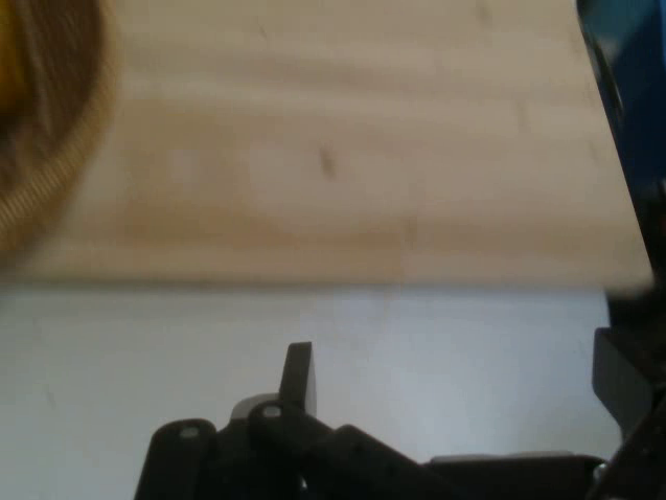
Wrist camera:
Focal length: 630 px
Prompt: Which of these is closer to the viewer: the spot at (322, 364) or the board at (344, 157)?
Response: the spot at (322, 364)

Prompt: What's the camera's distance to the spot at (196, 272)? Round it.
Response: 15 inches

Prompt: Please give distance of the spot at (498, 235) from the spot at (21, 305). Round it.
Response: 12 inches

Prompt: Say the depth of the spot at (498, 235). Round it.
Response: 17 inches

Prompt: Which is closer: the spot at (21, 305), the spot at (554, 26)?
Response: the spot at (21, 305)

Prompt: Taking depth into account, what's the distance between the spot at (315, 21) and the board at (344, 157)? Round it.
Response: 5 inches

